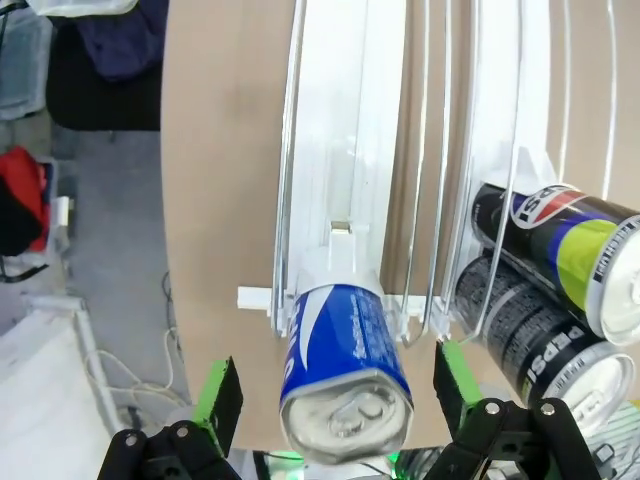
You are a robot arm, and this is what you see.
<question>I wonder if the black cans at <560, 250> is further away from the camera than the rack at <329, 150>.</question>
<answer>no</answer>
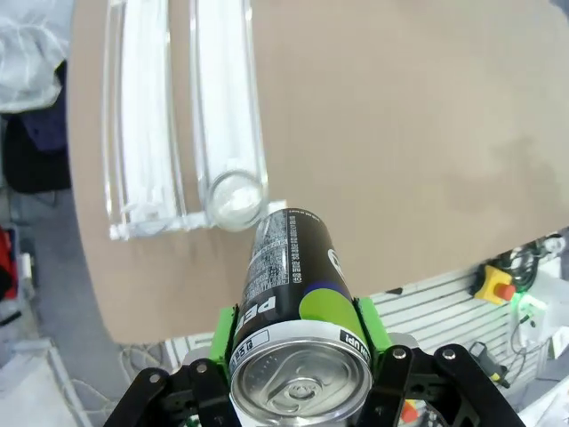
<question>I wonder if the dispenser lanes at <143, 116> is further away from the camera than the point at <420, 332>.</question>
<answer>no</answer>
